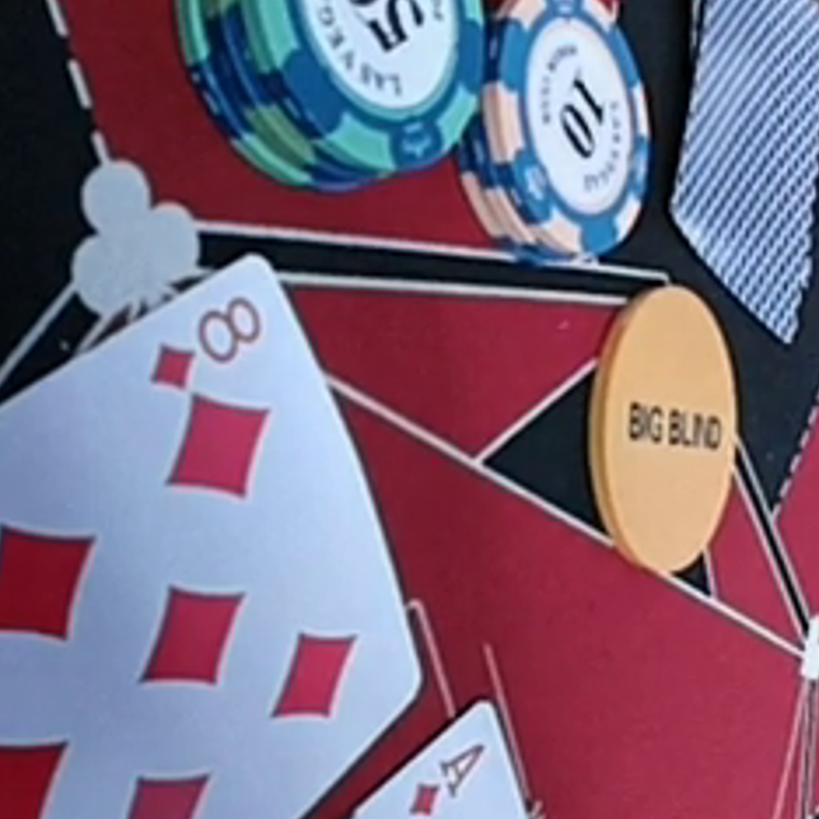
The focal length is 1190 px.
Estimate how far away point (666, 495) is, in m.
0.195
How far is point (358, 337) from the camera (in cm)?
14.3
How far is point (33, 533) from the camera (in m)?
0.110
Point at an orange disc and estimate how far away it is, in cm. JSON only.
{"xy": [663, 411], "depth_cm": 19.3}
